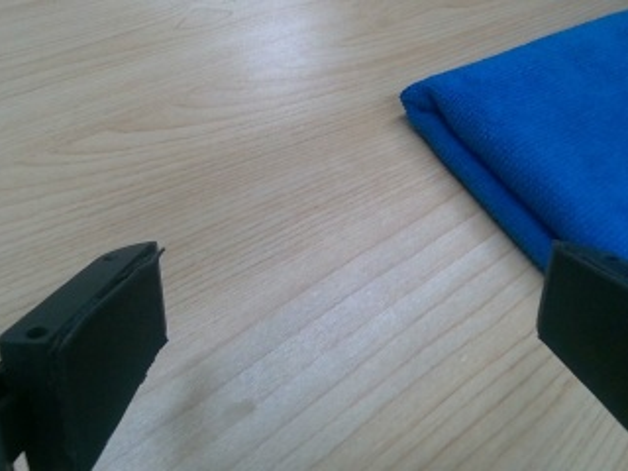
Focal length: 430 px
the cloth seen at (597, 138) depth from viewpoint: 17.8 centimeters
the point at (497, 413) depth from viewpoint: 13.3 centimeters
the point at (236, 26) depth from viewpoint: 21.8 centimeters
